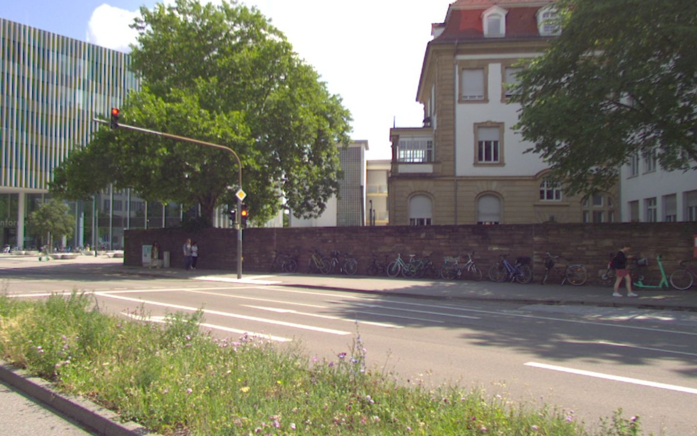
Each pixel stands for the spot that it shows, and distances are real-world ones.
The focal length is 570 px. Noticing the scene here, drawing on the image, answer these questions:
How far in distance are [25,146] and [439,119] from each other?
54.6m

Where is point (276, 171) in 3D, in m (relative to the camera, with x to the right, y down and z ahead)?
(-4.91, -3.02, 38.75)

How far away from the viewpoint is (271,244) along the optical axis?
1177 inches

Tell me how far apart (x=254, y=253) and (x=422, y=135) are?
20.3m

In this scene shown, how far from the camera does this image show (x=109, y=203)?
75.9 meters

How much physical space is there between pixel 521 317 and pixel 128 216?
233 feet

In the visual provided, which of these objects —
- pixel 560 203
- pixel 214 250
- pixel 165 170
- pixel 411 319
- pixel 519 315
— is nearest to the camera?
pixel 411 319

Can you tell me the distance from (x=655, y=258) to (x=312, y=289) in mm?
12026

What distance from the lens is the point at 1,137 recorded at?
67105 millimetres

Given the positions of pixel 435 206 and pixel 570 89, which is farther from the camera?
pixel 435 206

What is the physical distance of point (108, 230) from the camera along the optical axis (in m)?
75.8

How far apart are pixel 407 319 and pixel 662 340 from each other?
15.2 ft

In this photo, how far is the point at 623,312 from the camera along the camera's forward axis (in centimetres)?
1557

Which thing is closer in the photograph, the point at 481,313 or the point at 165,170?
the point at 481,313

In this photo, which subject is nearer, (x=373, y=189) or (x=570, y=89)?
(x=570, y=89)

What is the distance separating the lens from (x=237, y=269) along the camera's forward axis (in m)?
31.2

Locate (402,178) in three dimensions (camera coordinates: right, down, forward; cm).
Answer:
(376, -270, 4054)

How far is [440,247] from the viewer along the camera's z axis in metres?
24.8

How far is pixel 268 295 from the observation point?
59.6ft

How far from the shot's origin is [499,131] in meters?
40.5

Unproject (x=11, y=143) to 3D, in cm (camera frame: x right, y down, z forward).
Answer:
(-4152, -891, 6809)

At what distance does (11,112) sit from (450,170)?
186ft

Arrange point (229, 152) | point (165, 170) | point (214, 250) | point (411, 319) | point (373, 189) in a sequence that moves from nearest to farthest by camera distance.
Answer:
point (411, 319) < point (229, 152) < point (165, 170) < point (214, 250) < point (373, 189)
